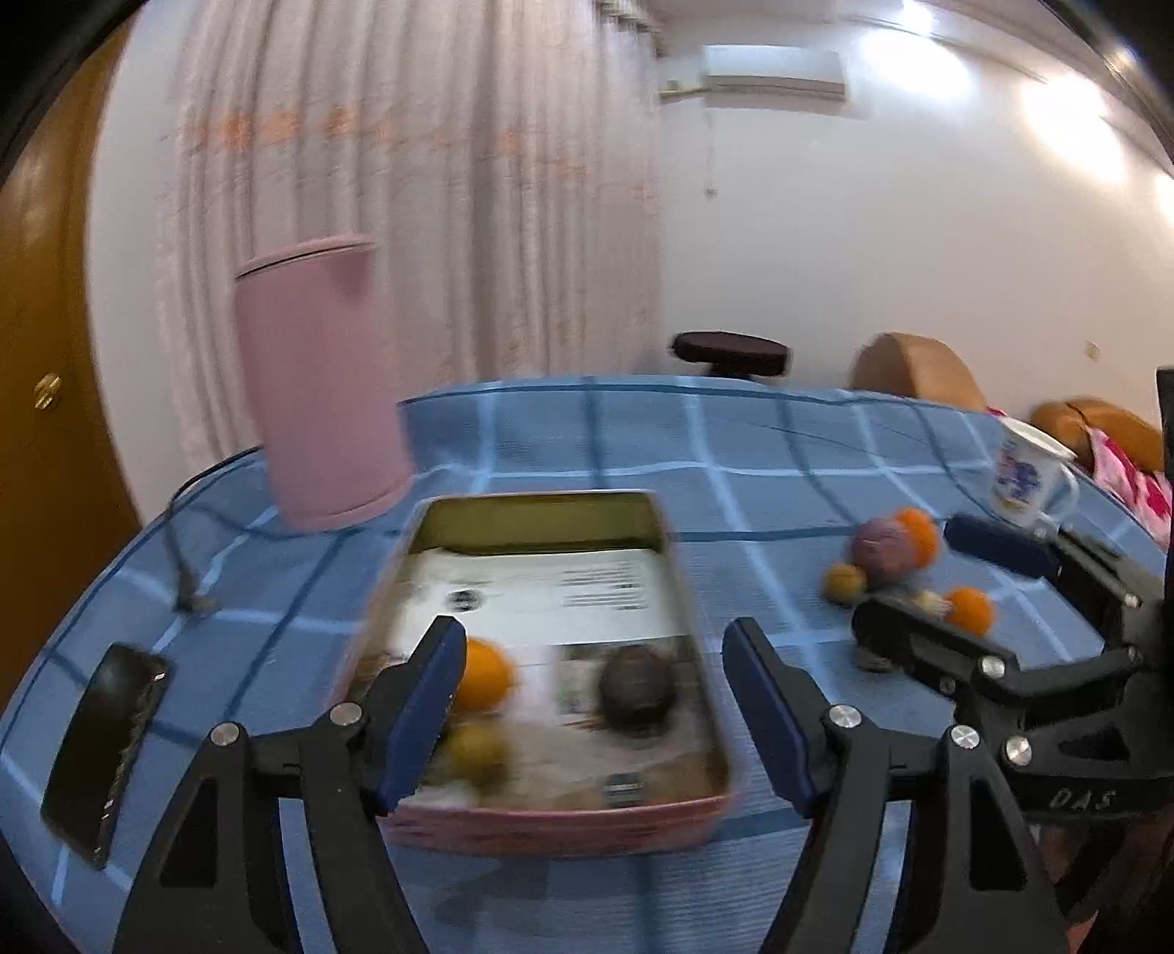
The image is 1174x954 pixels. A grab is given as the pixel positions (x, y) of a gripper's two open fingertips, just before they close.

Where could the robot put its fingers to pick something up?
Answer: [[635, 639], [643, 774]]

